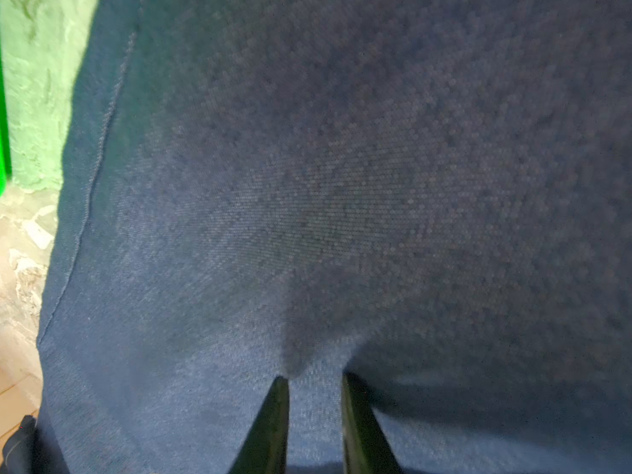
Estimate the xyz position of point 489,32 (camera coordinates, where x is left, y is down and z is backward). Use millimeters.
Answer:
(-28, -31, -46)

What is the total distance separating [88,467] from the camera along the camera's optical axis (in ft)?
0.717

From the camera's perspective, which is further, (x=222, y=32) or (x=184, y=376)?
(x=184, y=376)

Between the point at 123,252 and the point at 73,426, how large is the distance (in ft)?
0.597

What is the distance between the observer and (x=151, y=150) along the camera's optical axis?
0.093 meters

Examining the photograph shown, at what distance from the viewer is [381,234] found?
0.227 feet

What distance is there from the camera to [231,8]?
0.064 metres

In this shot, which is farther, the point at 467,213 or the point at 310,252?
the point at 310,252

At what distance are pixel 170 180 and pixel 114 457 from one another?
0.214 meters

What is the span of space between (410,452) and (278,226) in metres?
0.071

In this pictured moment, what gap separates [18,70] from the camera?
115 millimetres

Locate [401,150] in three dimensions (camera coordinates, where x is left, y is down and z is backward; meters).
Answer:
(-0.018, -0.017, -0.061)

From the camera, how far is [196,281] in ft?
0.347

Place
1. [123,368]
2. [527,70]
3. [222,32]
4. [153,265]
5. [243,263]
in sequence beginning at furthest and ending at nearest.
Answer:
[123,368]
[153,265]
[243,263]
[222,32]
[527,70]

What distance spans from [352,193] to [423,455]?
73 mm

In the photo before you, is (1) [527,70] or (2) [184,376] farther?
(2) [184,376]

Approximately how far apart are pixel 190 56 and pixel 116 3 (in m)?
0.029

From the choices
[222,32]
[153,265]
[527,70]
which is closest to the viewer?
[527,70]

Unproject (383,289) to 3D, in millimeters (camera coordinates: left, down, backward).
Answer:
(-17, 12, -74)

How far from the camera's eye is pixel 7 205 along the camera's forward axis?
0.186 m

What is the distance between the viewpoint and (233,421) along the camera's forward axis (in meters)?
0.126

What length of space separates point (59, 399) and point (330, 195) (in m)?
0.268

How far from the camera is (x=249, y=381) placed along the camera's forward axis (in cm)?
11.1
